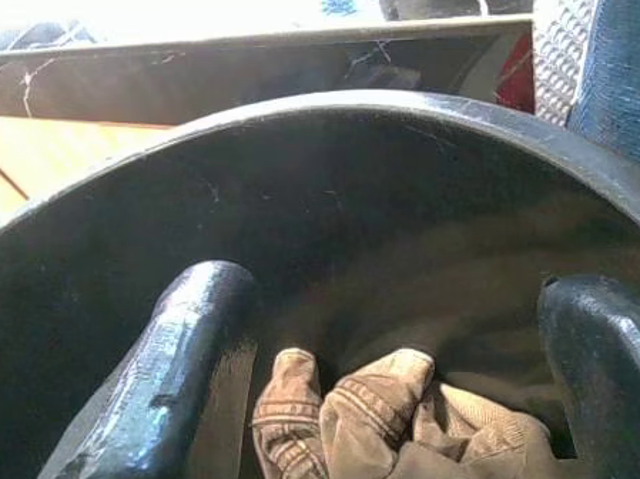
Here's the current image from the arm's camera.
Operator: Which has more distance from the camera: the spot at 612,302 or the spot at 345,194?
Robot: The spot at 345,194.
Operator: Which has more distance from the camera: the spot at 444,120 or the crumpled tan garment @ 416,464?
Robot: The crumpled tan garment @ 416,464.
Operator: Which has more distance from the camera: the spot at 493,183 or the spot at 245,275?
Robot: The spot at 493,183.
Operator: Which has more distance from the camera: the spot at 334,458 or the spot at 200,180?
Robot: The spot at 334,458.
